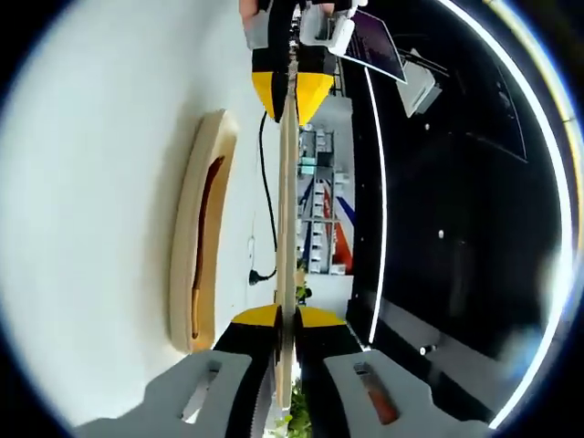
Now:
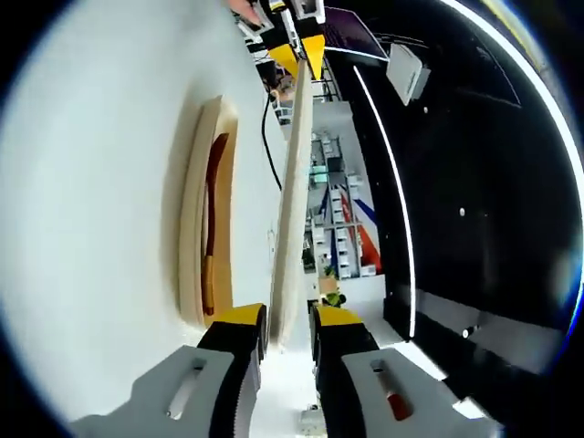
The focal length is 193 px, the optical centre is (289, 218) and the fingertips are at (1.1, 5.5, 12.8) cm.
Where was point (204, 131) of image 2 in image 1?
[202, 145]
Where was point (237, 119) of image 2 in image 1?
[237, 133]
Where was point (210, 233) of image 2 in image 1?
[198, 259]
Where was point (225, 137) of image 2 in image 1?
[222, 161]
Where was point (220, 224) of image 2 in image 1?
[208, 252]
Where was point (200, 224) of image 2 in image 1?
[192, 250]
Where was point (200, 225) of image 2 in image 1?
[192, 252]
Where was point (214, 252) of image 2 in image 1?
[201, 281]
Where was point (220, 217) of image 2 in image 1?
[208, 246]
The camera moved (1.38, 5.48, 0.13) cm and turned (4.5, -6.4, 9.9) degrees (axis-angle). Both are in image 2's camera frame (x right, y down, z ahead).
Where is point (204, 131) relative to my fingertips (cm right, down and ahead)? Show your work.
In image 1: (202, 145)
Lens distortion: too large to triangulate
Depth ≈ 15.6 cm
Right of the camera ≈ -7.9 cm
Down from the camera ≈ -8.2 cm
Offset = (right, down, depth) - fingertips = (-7.9, -8.2, 15.6) - (1.1, 5.5, 12.8) = (-9.0, -13.7, 2.8) cm
Between the fingers? no
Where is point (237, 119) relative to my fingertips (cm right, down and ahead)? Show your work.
In image 1: (237, 133)
Lens distortion: too large to triangulate
Depth ≈ 21.5 cm
Right of the camera ≈ -6.5 cm
Down from the camera ≈ -12.6 cm
Offset = (right, down, depth) - fingertips = (-6.5, -12.6, 21.5) - (1.1, 5.5, 12.8) = (-7.6, -18.1, 8.7) cm
Between the fingers? no
